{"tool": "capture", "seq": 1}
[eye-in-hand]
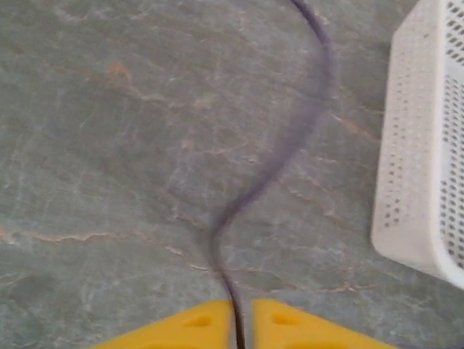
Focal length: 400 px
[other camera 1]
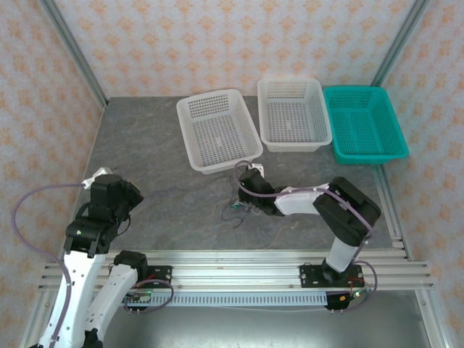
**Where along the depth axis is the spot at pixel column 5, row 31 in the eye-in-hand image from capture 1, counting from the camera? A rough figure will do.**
29 cm.

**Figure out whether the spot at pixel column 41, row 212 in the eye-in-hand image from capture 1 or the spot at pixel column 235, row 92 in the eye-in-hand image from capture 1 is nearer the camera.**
The spot at pixel column 41, row 212 in the eye-in-hand image from capture 1.

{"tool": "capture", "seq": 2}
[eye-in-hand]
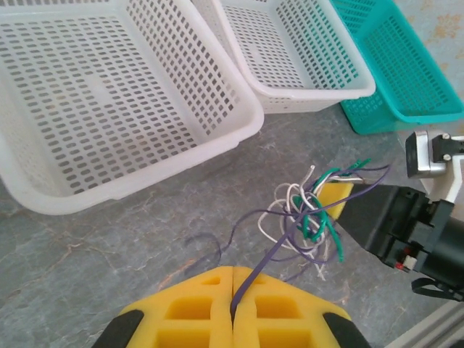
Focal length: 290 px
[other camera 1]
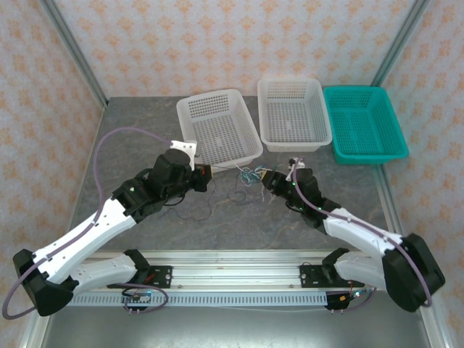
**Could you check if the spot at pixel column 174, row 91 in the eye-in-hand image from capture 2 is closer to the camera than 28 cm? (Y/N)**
N.

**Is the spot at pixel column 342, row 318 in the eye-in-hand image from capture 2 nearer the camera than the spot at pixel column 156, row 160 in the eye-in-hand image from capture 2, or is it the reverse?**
The spot at pixel column 342, row 318 in the eye-in-hand image from capture 2.

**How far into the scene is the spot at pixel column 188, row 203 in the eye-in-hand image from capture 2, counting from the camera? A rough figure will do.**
37 cm.

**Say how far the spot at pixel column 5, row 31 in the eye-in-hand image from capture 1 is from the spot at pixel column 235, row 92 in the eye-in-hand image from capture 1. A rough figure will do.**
19 cm.

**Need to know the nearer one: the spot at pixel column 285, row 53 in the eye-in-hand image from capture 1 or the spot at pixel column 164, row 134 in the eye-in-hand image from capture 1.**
The spot at pixel column 164, row 134 in the eye-in-hand image from capture 1.

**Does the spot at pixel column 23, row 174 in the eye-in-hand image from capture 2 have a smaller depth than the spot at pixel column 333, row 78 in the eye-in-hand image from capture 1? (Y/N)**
Y.

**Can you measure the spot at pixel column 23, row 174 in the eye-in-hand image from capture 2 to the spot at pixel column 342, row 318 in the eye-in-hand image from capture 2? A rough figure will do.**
24 cm.

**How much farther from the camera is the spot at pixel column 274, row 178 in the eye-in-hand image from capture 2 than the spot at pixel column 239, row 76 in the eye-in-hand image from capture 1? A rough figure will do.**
7 cm.

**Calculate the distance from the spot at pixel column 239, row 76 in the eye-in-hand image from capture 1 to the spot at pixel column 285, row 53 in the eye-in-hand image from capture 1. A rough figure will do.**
7 cm.

